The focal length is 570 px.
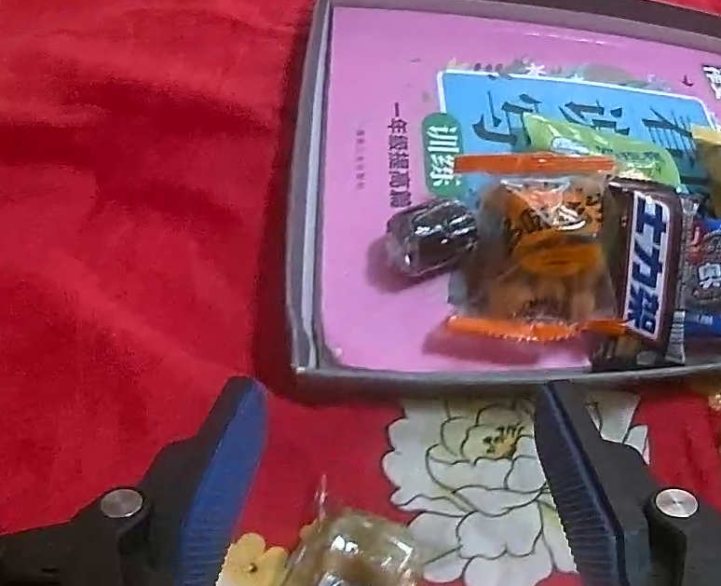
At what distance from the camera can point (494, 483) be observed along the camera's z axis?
204 mm

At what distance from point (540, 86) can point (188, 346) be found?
21.9cm

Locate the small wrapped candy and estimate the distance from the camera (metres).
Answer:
[360, 564], 0.170 metres

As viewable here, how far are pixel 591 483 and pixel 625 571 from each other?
0.064 ft

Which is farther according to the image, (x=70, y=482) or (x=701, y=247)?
(x=701, y=247)

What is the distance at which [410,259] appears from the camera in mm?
217

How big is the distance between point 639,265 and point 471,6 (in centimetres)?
18.6

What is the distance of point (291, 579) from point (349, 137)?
0.625 ft

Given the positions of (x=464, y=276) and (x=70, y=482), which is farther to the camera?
(x=464, y=276)

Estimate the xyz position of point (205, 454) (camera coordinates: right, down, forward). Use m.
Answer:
(-0.027, 0.028, 0.093)

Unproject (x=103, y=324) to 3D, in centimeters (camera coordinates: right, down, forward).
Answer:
(-9.7, 1.3, 20.2)

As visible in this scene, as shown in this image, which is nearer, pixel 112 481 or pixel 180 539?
pixel 180 539

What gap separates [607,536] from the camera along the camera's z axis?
7.3cm

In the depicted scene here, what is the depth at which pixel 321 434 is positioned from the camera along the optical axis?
0.201 metres

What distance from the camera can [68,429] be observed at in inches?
7.50

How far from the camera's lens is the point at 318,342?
213 mm

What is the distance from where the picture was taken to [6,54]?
0.244 meters

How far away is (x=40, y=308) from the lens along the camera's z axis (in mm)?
204
